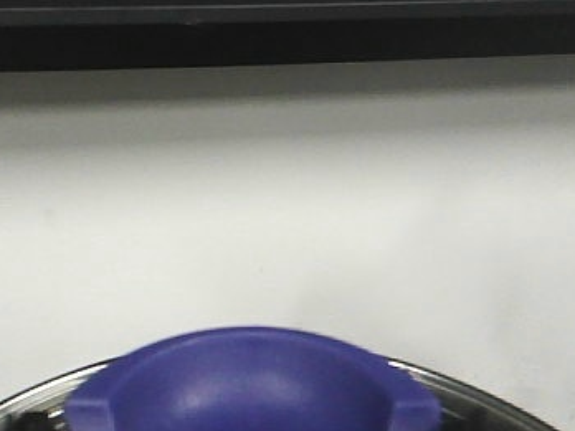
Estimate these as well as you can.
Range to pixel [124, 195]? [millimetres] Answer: 384 mm
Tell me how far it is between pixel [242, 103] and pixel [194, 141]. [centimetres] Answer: 2.9 cm
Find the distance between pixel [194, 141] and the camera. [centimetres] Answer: 38.6 cm
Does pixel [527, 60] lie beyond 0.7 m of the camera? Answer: Nope
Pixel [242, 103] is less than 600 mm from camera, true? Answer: Yep
